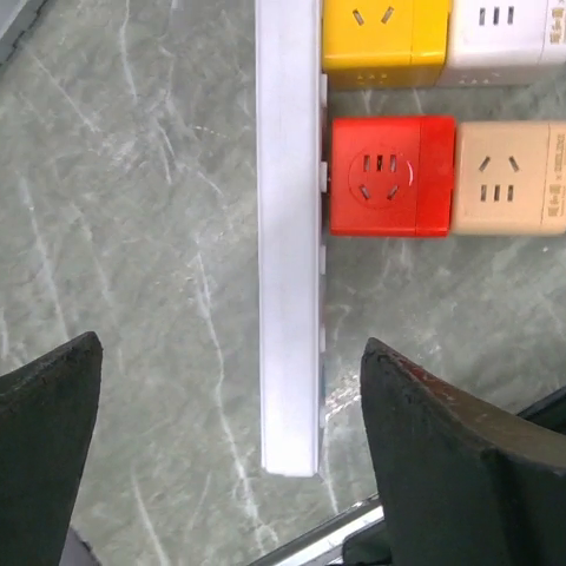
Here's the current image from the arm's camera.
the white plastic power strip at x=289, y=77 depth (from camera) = 0.24 meters
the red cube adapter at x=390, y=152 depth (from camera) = 0.25 meters
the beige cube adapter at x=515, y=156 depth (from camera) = 0.25 meters
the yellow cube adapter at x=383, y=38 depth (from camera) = 0.24 meters
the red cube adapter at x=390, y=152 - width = 0.06 meters
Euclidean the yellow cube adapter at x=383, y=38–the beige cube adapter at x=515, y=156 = 0.09 meters
